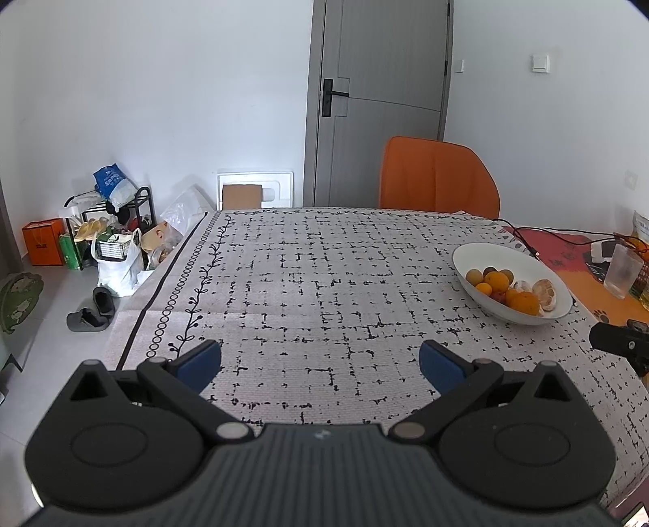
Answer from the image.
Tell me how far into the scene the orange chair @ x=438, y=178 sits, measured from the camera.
0.93 metres
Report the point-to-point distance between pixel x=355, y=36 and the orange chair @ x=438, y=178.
1.15 metres
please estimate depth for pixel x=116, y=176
1.48 metres
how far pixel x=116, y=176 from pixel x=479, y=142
2.12 metres
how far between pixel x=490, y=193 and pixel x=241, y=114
1.38 metres
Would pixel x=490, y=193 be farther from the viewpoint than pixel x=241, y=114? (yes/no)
No
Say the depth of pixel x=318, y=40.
1.35 metres
